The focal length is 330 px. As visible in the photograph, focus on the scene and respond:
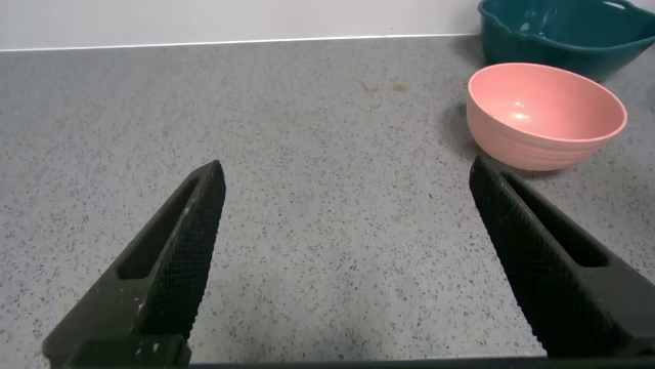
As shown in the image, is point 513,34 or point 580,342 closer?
point 580,342

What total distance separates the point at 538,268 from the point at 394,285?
19.9 cm

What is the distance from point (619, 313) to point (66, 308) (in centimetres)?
34.0

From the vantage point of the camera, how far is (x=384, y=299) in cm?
26.6

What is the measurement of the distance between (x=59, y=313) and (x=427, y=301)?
0.294 metres

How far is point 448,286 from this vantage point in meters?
0.273

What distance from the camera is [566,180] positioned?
0.355m

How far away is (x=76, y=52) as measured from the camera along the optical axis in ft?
1.969

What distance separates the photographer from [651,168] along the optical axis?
367 mm

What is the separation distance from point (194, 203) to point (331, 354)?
19.0cm

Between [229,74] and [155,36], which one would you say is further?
[155,36]

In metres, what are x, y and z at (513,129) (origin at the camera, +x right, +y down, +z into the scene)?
(0.178, -0.050, 0.305)

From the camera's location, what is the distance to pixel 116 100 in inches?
19.04

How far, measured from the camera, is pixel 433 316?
0.840 ft

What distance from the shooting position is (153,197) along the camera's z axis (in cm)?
34.8

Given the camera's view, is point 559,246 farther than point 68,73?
No

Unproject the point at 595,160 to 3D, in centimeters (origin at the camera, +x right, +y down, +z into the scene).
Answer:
(31.7, -2.6, 37.8)
